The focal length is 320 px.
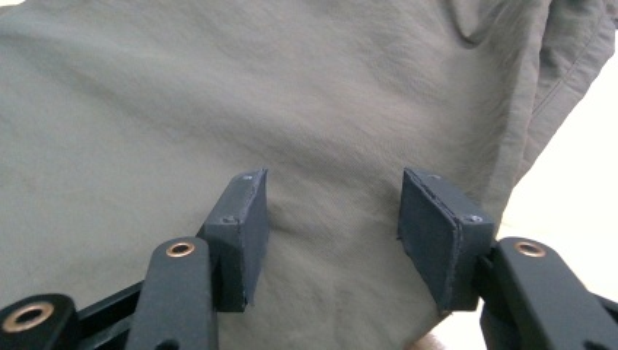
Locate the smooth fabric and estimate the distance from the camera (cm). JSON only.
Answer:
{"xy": [219, 95], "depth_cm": 16.1}

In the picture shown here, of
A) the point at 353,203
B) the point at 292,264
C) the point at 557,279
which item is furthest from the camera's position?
the point at 353,203

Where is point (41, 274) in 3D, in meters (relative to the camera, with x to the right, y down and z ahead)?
(-0.099, 0.037, 0.117)

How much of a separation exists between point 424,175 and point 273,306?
0.205 ft

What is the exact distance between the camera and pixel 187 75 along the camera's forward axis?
167 mm

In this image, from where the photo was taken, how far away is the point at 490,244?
0.07 m

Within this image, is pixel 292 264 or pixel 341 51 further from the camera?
pixel 341 51

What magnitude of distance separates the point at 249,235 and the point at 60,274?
0.09 metres

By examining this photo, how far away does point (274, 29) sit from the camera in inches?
7.14

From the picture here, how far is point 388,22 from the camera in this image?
0.18 m

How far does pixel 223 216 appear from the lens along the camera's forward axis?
7.5 centimetres

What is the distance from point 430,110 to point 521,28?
66 mm

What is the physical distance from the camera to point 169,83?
0.537 feet

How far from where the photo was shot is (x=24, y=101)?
0.17 metres

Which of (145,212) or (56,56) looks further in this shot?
(56,56)

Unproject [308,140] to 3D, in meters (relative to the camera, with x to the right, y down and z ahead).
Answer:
(0.000, -0.015, 0.144)

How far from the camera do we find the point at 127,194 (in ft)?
0.48

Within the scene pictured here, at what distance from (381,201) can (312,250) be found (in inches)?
1.45
